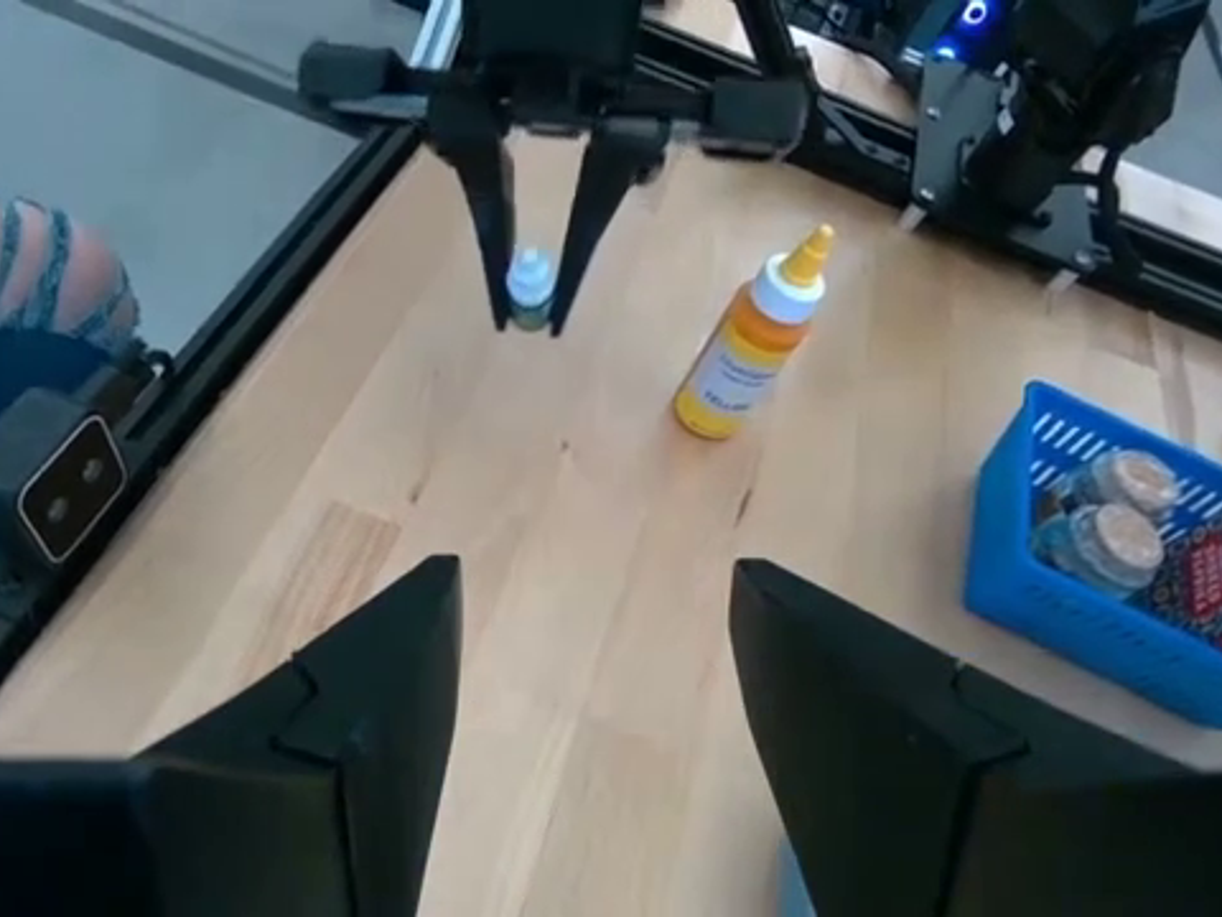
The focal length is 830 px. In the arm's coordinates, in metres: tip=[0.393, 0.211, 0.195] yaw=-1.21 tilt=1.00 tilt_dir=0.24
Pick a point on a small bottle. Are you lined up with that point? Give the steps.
Small bottle: pixel (762, 332)
Spot straight below the gripper: (443, 872)
Offset right in the image ≈ 0.114 m
Offset up in the image ≈ 0.195 m
Image right, in the arm's axes = (cos(yaw), sin(yaw)) = (cos(-1.21), sin(-1.21)) = (0.353, -0.936)
Image up, in the arm's axes = (-sin(yaw), cos(yaw)) = (0.936, 0.353)
Move = offset right × image right + offset up × image up = 0.114 × (0.353, -0.936) + 0.195 × (0.936, 0.353) = (0.223, -0.038) m
New position = tip + move = (0.393, 0.211) + (0.223, -0.038) = (0.616, 0.173) m
Length of the move = √(0.223² + (-0.038)²) = 0.226 m
Lined up (within 0.02 m)? 0.226 ≥ 0.02, so no
